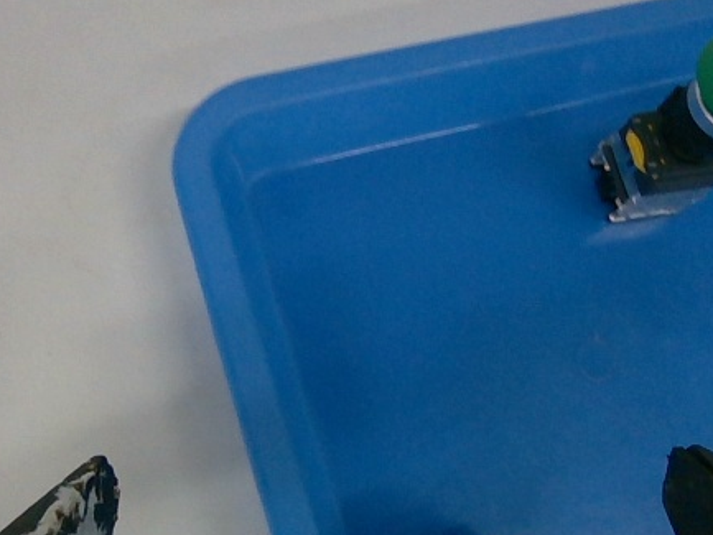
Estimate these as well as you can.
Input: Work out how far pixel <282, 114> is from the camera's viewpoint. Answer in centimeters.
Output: 25.1cm.
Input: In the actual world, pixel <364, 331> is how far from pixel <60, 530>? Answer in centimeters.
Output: 17.8cm.
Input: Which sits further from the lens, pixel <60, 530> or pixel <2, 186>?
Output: Pixel <2, 186>.
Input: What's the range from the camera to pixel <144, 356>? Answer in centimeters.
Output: 23.8cm.
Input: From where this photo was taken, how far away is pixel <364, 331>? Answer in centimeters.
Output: 25.1cm.
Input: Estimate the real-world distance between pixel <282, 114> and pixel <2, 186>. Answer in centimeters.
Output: 11.1cm.
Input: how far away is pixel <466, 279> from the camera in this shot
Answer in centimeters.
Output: 26.5cm.
